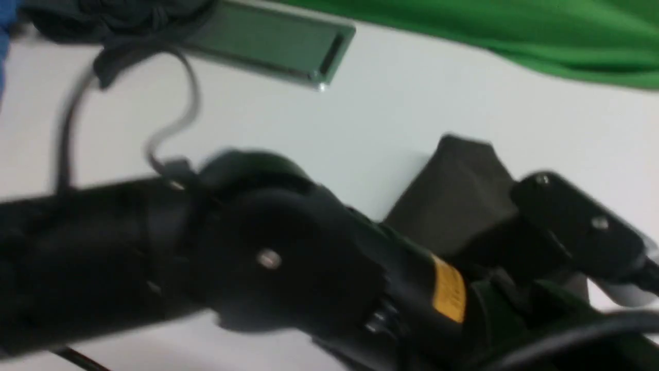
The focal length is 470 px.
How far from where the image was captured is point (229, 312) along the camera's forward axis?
0.180m

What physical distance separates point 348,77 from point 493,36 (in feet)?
0.625

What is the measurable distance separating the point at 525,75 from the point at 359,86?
0.206 meters

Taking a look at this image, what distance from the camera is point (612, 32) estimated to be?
0.530 m

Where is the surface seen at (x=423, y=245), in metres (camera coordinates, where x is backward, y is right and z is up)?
(-0.454, 0.082, -0.050)

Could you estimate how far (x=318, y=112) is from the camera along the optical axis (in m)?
0.578

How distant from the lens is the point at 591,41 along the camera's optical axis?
1.798 ft

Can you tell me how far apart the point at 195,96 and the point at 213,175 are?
0.471m

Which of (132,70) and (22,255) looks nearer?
(22,255)

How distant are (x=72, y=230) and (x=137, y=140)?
44.8 centimetres

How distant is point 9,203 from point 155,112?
1.524 ft

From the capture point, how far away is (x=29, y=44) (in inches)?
27.08

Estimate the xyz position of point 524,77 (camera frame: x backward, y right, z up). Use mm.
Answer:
(-578, 229, 143)

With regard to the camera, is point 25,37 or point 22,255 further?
point 25,37

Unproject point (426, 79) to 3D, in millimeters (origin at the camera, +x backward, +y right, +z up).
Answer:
(-591, 110, 145)

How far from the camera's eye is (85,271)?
6.38 inches

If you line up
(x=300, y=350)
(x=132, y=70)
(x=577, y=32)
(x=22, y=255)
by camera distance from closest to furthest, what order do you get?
(x=22, y=255) → (x=300, y=350) → (x=577, y=32) → (x=132, y=70)

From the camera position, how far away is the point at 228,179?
0.172 metres

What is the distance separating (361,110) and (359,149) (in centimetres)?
6.0

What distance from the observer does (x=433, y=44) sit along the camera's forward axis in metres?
0.624

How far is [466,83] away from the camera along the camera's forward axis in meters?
0.582

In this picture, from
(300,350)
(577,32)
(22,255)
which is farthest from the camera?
(577,32)

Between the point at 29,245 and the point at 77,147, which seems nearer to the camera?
the point at 29,245
